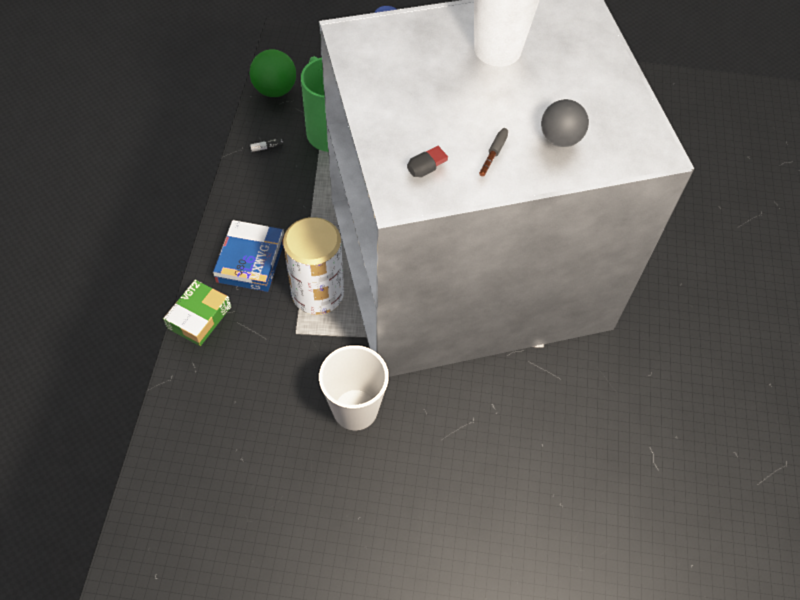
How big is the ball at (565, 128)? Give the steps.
Actual size ≈ 4.3 cm
Edges: (565, 99), (565, 146)
Apparent size = 146 − 99 = 47 px
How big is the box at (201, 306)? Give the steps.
Actual size ≈ 6.9 cm
Edges: (180, 334), (214, 290)
Apparent size = √((214 − 180)² + (334 − 290)²) = 56 px
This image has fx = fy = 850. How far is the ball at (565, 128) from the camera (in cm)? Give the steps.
Distance from the camera = focal length × actual size / apparent size = 850 × 4.3 / 47 = 77.8 cm
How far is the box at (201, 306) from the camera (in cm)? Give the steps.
Distance from the camera = focal length × actual size / apparent size = 850 × 6.9 / 56 = 104.7 cm
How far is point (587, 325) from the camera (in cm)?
103.7
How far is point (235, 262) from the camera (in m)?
1.07
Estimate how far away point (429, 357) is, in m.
1.01
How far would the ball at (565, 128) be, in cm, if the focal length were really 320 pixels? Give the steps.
Distance from the camera = focal length × actual size / apparent size = 320 × 4.3 / 47 = 29.3 cm
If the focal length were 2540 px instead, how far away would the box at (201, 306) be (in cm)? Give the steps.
Distance from the camera = focal length × actual size / apparent size = 2540 × 6.9 / 56 = 313.0 cm
